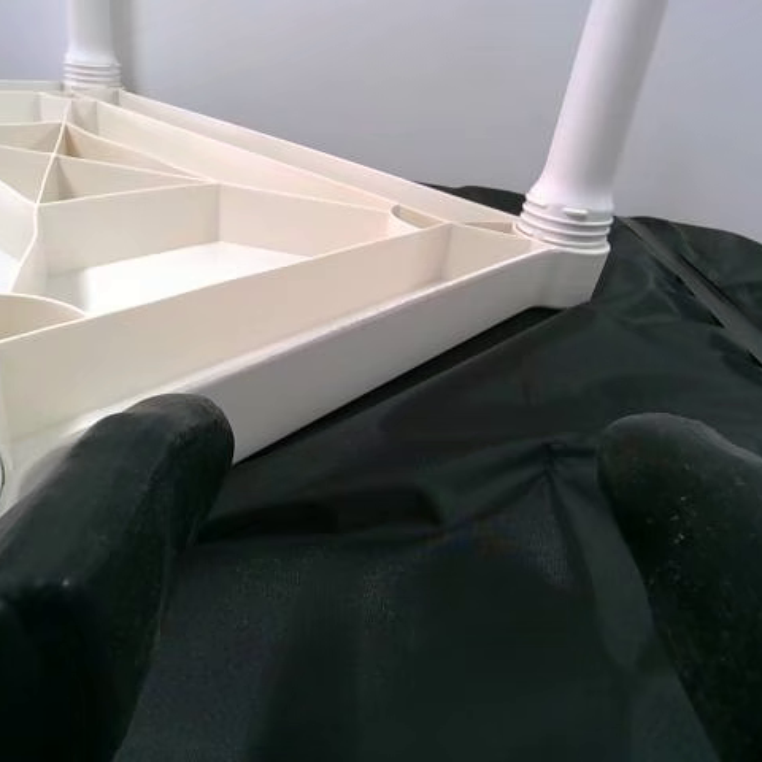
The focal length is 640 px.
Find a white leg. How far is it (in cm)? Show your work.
Location: (89, 62)
Edges: (69, 44), (113, 44)
Span in pixels = 113 - 69 = 44 px
True span ~ 3.9 cm
Depth = focal length * true span / span in pixels = 640 * 3.9 / 44 = 56.7 cm
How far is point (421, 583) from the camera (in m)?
0.164
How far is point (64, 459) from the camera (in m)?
0.071
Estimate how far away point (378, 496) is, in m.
0.191
